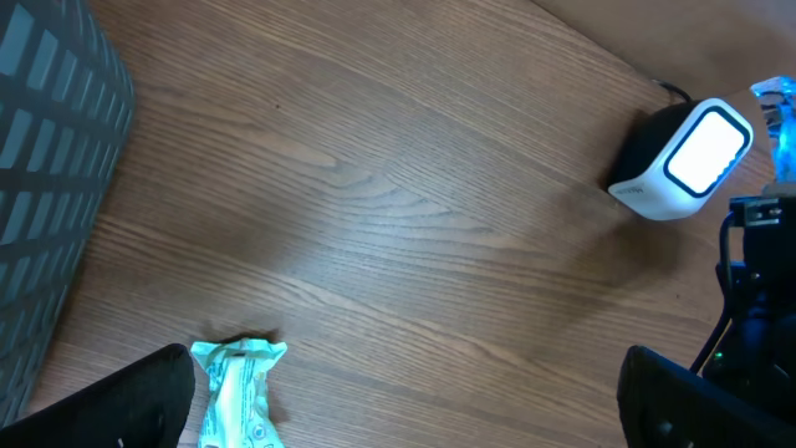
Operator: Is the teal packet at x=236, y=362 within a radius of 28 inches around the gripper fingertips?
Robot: yes
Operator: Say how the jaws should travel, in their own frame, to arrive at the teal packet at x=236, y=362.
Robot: left 5.4 inches, down 7.1 inches and forward 7.2 inches
